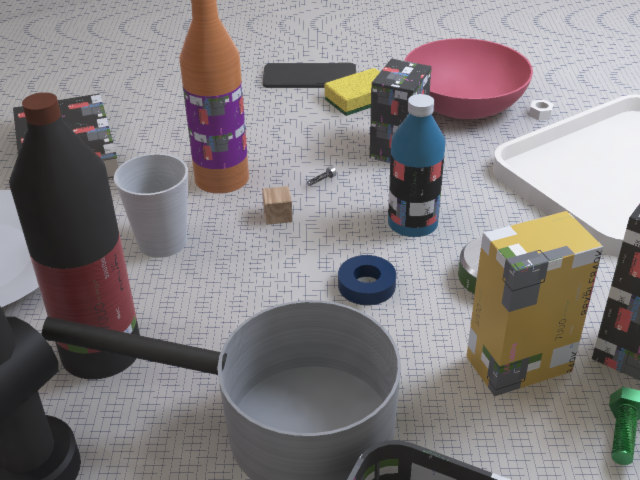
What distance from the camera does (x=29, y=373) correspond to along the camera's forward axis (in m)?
0.724

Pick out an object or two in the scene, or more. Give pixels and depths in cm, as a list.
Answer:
- box (531, 301): 81.6 cm

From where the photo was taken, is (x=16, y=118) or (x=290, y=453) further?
(x=16, y=118)

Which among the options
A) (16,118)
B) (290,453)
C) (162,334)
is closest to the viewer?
(290,453)

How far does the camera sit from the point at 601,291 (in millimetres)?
1011

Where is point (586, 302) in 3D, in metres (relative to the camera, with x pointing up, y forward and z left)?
(-0.062, 0.849, -0.262)

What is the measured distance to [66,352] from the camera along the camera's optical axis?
0.899 metres

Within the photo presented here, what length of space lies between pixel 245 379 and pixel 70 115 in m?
0.596

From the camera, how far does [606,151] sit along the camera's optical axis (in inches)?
48.69

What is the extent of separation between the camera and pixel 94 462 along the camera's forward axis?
83.2cm

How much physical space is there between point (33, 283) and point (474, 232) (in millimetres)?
544

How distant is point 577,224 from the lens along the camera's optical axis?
832 millimetres

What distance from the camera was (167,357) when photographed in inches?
31.69

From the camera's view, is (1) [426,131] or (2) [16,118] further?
(2) [16,118]

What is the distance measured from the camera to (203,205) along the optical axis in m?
1.154

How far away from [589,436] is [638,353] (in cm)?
10.5

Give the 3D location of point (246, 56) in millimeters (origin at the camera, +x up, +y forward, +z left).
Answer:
(317, 1489, 127)

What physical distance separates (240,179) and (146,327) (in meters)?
0.285
